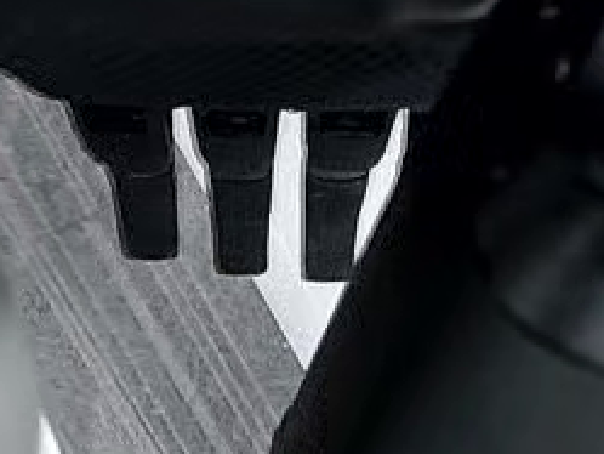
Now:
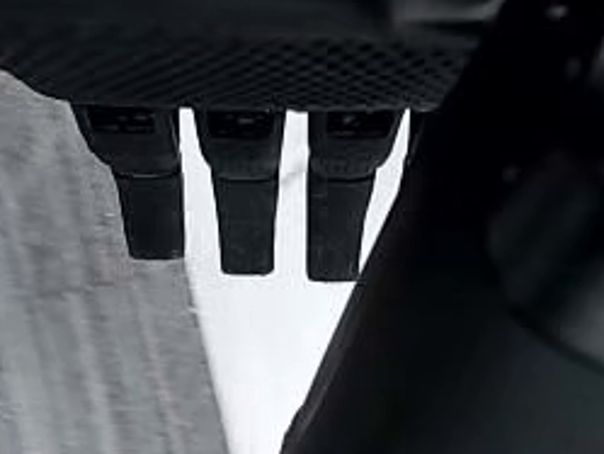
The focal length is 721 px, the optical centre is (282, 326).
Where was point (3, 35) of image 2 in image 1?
on the gripper
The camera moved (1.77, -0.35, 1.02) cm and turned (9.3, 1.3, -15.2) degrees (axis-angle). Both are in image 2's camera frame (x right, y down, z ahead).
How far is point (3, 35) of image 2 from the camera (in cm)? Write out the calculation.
In image 1: it moves with the camera, so can't triangulate
Estimated depth ≈ 7.3 cm
